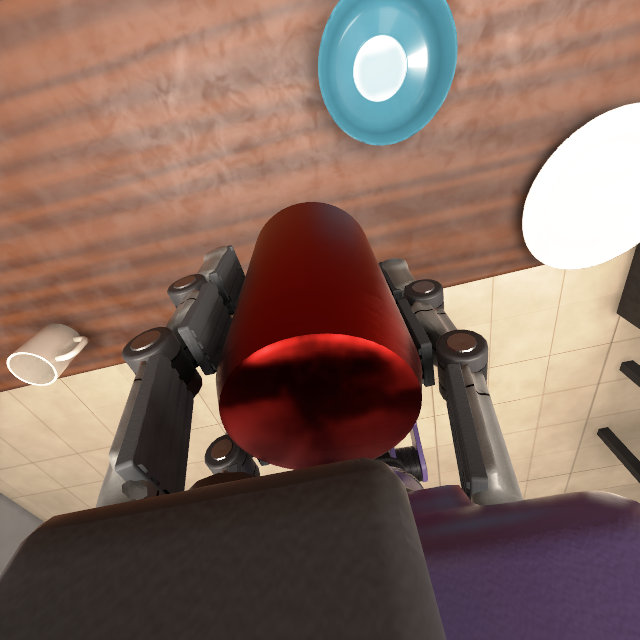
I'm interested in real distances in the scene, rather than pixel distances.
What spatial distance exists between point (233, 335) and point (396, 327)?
4.7cm

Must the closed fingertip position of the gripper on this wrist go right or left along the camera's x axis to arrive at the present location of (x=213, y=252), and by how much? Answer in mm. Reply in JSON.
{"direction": "left", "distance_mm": 47}

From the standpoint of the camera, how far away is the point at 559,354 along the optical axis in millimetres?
1806

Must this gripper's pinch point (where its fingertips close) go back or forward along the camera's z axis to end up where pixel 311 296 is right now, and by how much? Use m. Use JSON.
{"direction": "back", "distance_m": 0.062}

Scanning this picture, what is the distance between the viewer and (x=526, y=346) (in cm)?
176.4

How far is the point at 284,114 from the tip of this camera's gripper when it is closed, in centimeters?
43.7

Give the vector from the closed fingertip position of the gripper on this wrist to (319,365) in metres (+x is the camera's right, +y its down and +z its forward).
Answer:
(0.000, 0.014, -0.067)

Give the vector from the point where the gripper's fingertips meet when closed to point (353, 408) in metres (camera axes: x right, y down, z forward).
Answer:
(0.010, 0.028, -0.057)

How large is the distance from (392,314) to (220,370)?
53mm

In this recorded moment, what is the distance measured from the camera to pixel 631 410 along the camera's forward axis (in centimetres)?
209.7

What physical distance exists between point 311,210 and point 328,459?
0.362 ft

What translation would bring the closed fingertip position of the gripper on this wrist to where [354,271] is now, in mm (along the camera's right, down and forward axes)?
(11, -14, -44)

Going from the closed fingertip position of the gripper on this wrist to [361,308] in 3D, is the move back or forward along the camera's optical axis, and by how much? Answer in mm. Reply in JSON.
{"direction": "back", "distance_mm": 64}

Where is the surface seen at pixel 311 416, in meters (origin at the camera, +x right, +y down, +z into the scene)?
(-0.003, 0.029, 0.098)

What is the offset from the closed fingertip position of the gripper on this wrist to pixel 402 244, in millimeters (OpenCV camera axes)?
(147, -133, 437)

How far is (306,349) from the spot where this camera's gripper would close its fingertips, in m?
0.071

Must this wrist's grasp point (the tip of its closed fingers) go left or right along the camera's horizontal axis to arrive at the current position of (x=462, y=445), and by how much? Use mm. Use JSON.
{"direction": "right", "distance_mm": 33}

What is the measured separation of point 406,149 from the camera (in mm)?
507

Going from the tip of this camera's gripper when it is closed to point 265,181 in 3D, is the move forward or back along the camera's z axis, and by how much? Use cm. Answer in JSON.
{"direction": "forward", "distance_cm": 36.9}

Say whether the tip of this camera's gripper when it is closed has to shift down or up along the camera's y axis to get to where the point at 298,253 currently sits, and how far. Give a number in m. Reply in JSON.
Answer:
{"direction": "up", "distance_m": 0.022}
